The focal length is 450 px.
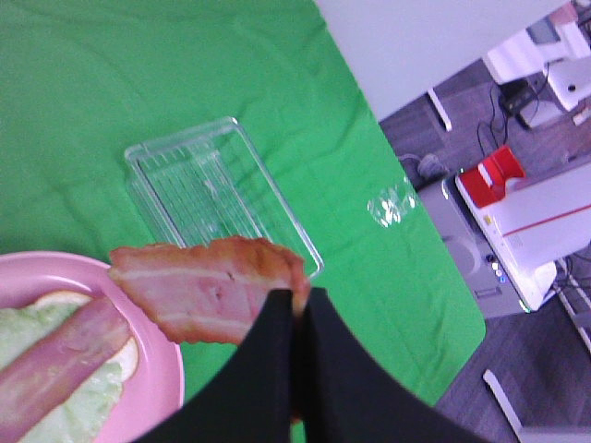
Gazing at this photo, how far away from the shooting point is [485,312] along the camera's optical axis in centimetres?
189.8

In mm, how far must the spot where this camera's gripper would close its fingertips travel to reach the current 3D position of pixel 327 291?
424

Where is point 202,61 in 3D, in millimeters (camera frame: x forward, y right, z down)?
(552, -110, -169)

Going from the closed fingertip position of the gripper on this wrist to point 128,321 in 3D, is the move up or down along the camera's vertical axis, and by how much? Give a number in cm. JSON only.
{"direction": "down", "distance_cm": 6.4}

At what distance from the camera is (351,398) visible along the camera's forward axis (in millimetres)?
70

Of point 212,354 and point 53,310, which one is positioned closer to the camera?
point 53,310

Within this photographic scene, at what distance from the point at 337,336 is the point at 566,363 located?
2.64 metres

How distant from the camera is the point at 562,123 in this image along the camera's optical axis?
357.5cm

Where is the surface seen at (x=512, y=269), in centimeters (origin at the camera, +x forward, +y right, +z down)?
(175.5, 83.7, 25.9)

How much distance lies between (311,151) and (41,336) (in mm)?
388

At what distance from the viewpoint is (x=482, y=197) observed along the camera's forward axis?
1.76 m

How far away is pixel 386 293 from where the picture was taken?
597 mm

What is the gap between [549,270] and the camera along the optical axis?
190.3cm

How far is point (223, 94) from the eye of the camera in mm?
552

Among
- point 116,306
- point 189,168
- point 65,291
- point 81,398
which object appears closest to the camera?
point 81,398

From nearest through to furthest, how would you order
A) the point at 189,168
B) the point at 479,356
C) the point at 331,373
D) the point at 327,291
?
the point at 331,373
the point at 189,168
the point at 327,291
the point at 479,356

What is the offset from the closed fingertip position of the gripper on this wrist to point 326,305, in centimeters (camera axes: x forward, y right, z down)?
(-1.6, 0.8, -0.8)

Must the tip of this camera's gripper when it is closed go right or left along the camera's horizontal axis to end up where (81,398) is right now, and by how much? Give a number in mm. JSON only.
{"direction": "left", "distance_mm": 146}

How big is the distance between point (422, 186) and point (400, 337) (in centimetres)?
156.2

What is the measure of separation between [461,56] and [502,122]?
8.228ft

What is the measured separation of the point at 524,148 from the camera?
2953 millimetres

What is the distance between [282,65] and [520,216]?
1.38m

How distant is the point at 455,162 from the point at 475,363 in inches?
39.09

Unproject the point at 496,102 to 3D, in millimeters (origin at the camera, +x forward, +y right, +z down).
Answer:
(2953, 1302, -632)

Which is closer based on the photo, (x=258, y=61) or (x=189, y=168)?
(x=189, y=168)

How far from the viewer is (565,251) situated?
164.9 centimetres

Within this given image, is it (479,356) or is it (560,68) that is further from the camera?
(560,68)
